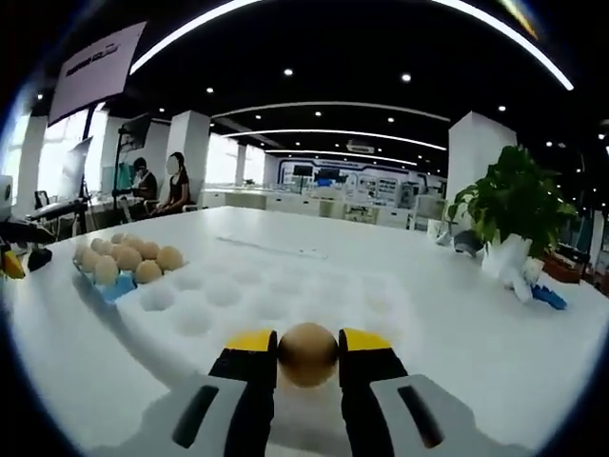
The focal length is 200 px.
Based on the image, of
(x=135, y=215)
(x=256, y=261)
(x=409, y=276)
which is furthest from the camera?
(x=135, y=215)

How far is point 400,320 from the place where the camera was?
17.6 centimetres

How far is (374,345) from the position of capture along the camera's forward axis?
0.084 metres

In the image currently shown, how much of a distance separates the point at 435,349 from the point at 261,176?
666.4 cm

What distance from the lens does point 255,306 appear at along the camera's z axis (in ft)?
0.611

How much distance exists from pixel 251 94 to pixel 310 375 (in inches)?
176.87

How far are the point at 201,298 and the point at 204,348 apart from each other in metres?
0.072

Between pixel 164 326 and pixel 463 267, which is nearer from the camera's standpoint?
pixel 164 326

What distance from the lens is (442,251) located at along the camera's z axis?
0.578 m

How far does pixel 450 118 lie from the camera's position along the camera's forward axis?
277.4 centimetres

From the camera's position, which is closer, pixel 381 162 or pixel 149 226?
pixel 149 226

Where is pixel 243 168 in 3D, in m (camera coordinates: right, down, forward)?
(-2.067, -2.140, 5.928)

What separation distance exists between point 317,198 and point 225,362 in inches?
110.76

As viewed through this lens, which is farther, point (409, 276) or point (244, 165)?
point (244, 165)

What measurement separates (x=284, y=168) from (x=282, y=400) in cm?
684.0

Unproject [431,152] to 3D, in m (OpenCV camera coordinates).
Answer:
(3.723, -2.509, 4.839)

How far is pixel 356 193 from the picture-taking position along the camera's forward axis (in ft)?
10.899

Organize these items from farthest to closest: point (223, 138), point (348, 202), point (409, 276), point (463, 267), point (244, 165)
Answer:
point (244, 165)
point (223, 138)
point (348, 202)
point (463, 267)
point (409, 276)

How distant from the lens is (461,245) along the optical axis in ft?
1.856

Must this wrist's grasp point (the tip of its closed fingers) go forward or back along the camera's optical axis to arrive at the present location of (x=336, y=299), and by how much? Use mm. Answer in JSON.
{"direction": "forward", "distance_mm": 87}

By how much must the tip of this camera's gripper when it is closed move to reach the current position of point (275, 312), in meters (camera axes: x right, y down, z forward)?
(-0.042, 0.018, 0.052)

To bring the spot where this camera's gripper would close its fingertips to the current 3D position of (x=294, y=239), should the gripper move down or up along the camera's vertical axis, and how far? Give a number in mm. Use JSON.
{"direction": "up", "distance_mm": 46}

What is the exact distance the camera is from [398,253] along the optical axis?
51.9cm

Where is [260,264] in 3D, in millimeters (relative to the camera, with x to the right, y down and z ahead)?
(-71, 42, 290)

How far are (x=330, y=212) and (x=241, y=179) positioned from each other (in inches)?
162.18

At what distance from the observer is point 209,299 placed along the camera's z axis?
181 millimetres

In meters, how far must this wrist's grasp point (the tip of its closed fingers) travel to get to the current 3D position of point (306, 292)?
0.097
